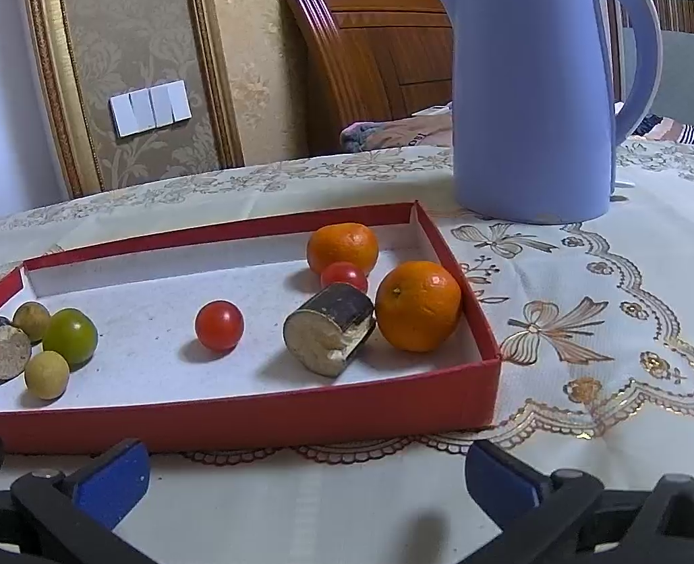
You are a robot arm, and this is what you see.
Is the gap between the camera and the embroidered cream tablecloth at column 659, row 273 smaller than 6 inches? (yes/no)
No.
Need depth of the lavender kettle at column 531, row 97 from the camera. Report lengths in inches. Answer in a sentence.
The photo places the lavender kettle at column 531, row 97 at a depth of 14.1 inches.
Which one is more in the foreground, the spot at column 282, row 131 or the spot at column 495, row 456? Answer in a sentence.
When the spot at column 282, row 131 and the spot at column 495, row 456 are compared by distance to the camera, the closer is the spot at column 495, row 456.
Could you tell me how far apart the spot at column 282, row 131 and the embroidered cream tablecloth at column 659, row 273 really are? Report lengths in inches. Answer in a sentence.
The segment joining the spot at column 282, row 131 and the embroidered cream tablecloth at column 659, row 273 has a length of 43.4 inches.
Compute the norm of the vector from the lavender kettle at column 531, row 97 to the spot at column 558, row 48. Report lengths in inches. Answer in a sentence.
Measured point to point, the lavender kettle at column 531, row 97 and the spot at column 558, row 48 are 1.9 inches apart.
